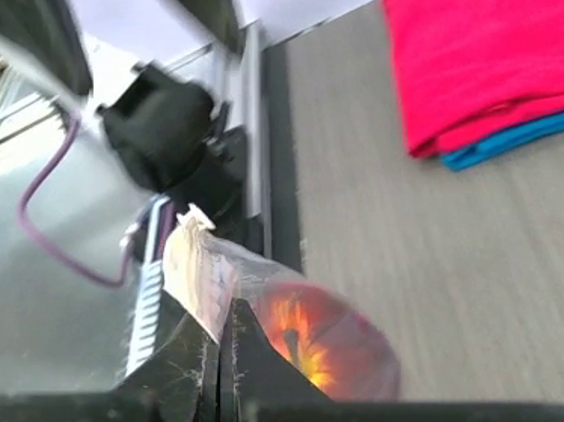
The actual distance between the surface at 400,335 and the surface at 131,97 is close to 27.3 centimeters.
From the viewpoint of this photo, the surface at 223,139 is 62.2 centimeters away.
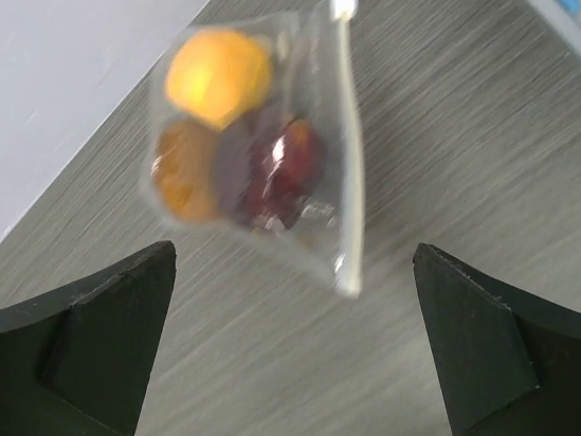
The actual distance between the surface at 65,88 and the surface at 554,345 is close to 33.3 centimeters.
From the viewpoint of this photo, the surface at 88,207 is 36.8 centimeters away.
